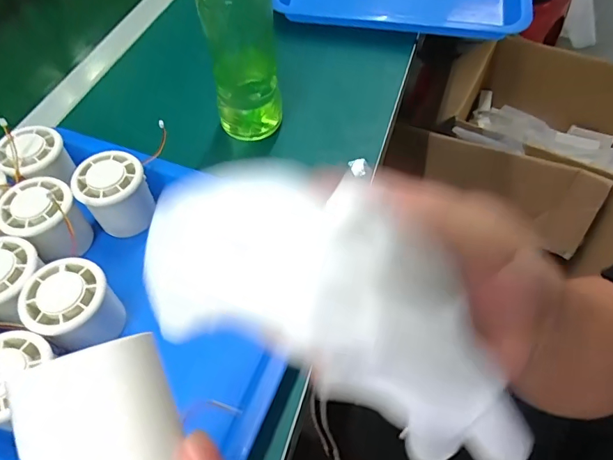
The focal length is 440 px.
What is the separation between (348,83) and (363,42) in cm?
7.9

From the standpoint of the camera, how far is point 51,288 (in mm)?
307

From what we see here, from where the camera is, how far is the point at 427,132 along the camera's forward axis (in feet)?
2.955

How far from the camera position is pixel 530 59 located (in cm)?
110.4

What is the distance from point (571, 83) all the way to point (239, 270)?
4.329 ft

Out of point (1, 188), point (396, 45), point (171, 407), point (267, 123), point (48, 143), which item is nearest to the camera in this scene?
point (171, 407)

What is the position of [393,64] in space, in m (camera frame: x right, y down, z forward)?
(0.105, -0.201, 0.538)

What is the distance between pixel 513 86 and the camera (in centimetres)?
118.6

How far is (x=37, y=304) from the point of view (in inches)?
11.85

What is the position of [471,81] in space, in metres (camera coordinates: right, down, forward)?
(0.496, -0.444, 1.329)

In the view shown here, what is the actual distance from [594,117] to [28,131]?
1.397 metres

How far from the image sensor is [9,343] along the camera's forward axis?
0.946 feet

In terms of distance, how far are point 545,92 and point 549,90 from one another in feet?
0.033

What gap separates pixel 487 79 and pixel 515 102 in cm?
13.2

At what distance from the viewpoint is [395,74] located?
52.9cm

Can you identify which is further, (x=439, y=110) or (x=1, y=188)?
(x=439, y=110)

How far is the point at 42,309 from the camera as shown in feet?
0.984

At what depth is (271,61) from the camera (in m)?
0.440

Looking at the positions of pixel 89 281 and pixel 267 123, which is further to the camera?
pixel 267 123

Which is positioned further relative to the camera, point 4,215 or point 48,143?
point 48,143

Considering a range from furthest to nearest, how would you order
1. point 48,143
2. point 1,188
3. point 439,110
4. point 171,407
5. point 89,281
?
1. point 439,110
2. point 48,143
3. point 1,188
4. point 89,281
5. point 171,407

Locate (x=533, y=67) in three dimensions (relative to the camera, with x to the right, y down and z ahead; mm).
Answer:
(580, -414, 1128)

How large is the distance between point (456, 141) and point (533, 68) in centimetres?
44.0
